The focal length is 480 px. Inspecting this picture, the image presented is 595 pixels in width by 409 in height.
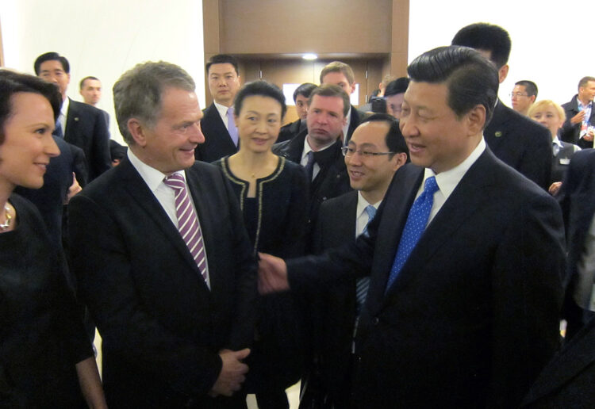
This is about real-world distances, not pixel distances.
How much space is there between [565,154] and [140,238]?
390 centimetres

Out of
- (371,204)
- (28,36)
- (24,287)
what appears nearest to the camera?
(24,287)

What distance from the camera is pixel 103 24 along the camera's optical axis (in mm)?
6582

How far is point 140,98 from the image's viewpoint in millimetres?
1540

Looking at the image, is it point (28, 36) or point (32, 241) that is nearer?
point (32, 241)

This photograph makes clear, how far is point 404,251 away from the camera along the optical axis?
156cm

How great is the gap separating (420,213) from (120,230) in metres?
0.94

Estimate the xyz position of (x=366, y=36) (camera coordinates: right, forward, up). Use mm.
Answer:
(1040, 7238, 2513)

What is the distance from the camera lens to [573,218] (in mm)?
1734

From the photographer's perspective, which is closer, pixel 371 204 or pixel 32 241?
pixel 32 241

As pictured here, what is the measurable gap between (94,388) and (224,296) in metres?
0.50

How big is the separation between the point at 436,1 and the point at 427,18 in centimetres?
27

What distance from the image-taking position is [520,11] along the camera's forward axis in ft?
22.3

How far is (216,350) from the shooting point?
1.70 meters

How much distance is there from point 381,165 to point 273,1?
19.2 feet

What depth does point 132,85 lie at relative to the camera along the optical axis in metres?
1.55

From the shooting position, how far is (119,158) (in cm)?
493

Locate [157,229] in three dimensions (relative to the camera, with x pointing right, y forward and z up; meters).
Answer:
(-0.44, 1.53, -0.08)

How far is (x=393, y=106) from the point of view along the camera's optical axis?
3492mm

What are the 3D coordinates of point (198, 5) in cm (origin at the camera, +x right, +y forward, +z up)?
(-144, 706, 291)

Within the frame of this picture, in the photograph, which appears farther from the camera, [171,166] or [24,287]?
[171,166]

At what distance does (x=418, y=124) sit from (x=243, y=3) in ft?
21.3

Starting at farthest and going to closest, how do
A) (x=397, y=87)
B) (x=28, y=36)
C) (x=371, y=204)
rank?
(x=28, y=36)
(x=397, y=87)
(x=371, y=204)
